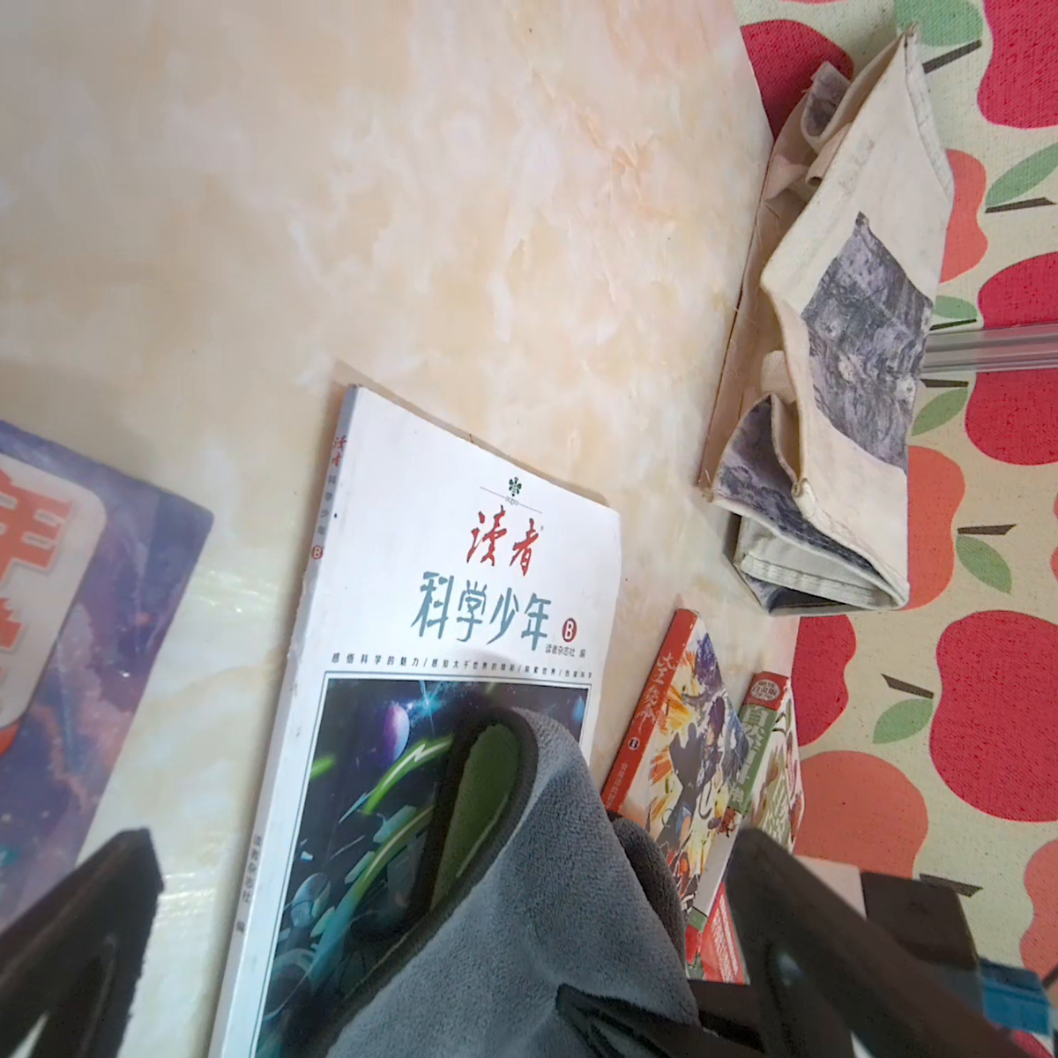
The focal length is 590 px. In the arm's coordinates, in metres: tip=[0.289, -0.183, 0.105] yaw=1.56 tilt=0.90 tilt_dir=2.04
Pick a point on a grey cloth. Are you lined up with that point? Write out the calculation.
Grey cloth: at (513, 917)
Spot straight below the gripper: (187, 699)
Gap right in the picture ~ 0.105 m
Gap up in the picture ~ -0.103 m
Picture right, in the arm's axes = (cos(yaw), sin(yaw)) = (cos(1.56), sin(1.56)) = (0.011, 1.000)
Picture up, in the arm's axes = (-sin(yaw), cos(yaw)) = (-1.000, 0.011)
Move = gap right * picture right + gap up * picture up = 0.105 * (0.011, 1.000) + (-0.103) * (-1.000, 0.011) = (0.104, 0.104) m
New position = tip + move = (0.289, -0.183) + (0.104, 0.104) = (0.393, -0.079) m
Distance to move = sqrt(0.104**2 + 0.104**2) = 0.147 m
Lined up (within 0.02 m)? 0.147 >= 0.02, so no
